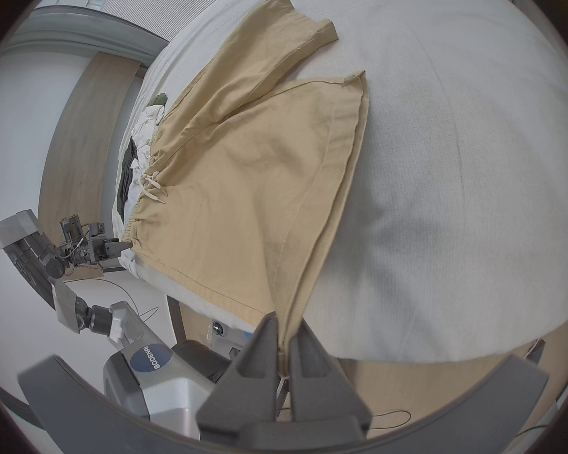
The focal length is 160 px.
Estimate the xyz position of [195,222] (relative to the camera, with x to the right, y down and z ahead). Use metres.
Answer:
(-0.137, -0.006, 0.236)

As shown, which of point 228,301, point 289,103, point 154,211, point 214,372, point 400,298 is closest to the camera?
point 400,298

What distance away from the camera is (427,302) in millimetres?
109

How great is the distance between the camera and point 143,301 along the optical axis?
2.782 feet

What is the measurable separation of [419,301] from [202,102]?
0.389 metres

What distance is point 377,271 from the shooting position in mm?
132

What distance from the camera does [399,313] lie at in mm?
122

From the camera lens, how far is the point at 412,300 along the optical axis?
11.6 centimetres

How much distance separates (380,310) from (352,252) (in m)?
0.062

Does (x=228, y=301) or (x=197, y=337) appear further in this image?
(x=197, y=337)

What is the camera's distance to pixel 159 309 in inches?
37.17

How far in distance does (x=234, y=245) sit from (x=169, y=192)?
0.206 m

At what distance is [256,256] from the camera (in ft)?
0.593

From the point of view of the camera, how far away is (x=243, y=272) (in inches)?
7.47

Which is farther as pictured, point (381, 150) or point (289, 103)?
point (289, 103)

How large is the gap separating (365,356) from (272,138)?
25.3cm

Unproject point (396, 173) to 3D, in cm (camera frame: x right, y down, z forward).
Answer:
(9.6, -4.5, 12.1)

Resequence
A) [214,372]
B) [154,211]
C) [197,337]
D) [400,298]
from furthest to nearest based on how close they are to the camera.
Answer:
[197,337], [154,211], [214,372], [400,298]

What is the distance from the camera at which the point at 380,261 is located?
0.131 m

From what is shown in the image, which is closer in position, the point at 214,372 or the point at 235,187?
the point at 235,187

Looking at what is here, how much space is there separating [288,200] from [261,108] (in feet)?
0.430

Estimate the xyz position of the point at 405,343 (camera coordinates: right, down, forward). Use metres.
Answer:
(0.118, 0.112, 0.117)

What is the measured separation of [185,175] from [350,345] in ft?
1.141
